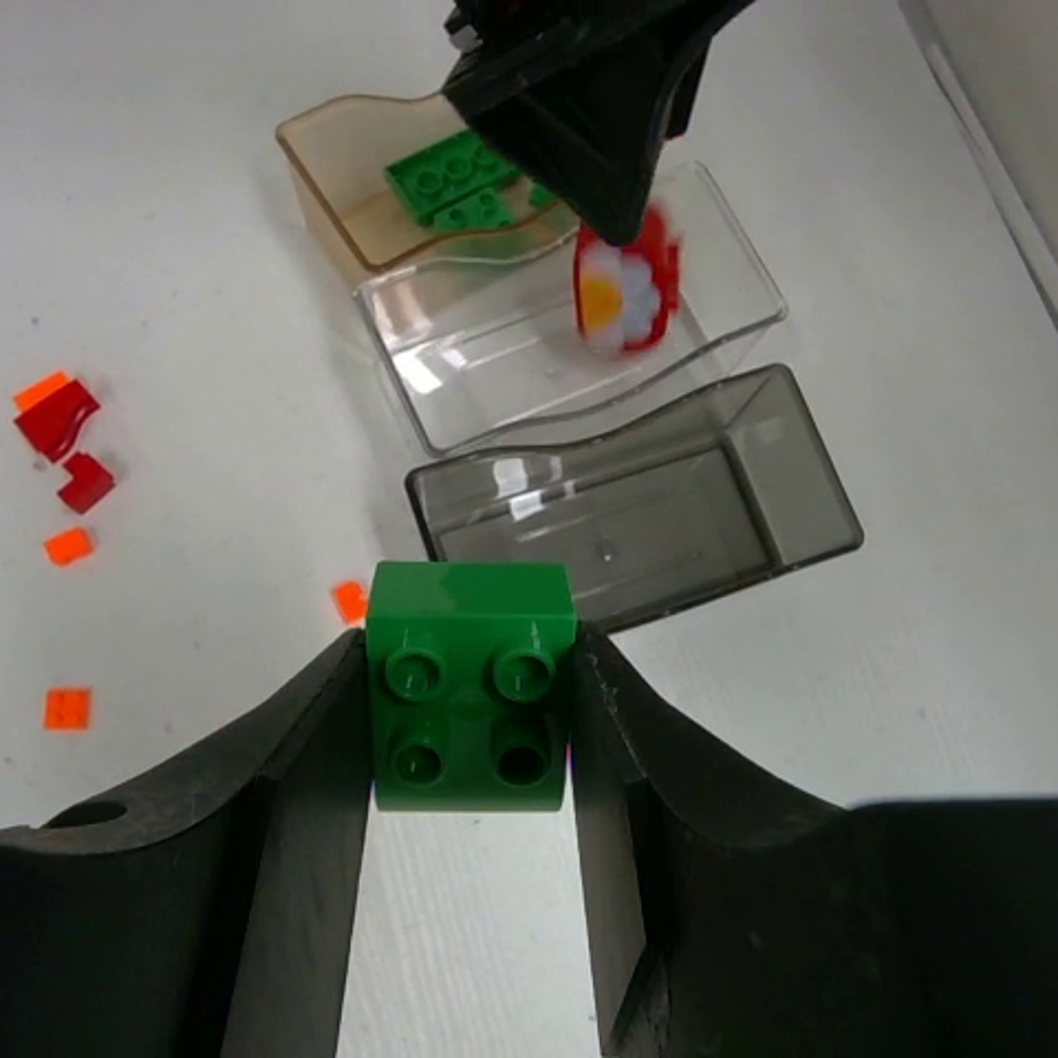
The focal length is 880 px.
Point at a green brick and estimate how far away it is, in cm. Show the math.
Position in the image: (468, 640)
Endpoints: (471, 565), (471, 810)
Apparent size = 810 − 565 = 245 px
True size ≈ 4.0 cm
Distance from the camera = focal length × true size / apparent size = 880 × 4.0 / 245 = 14.4 cm
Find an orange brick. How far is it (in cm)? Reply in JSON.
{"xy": [67, 704], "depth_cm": 35.3}
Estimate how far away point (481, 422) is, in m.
0.400
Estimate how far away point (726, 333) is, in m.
0.421
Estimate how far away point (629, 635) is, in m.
0.380
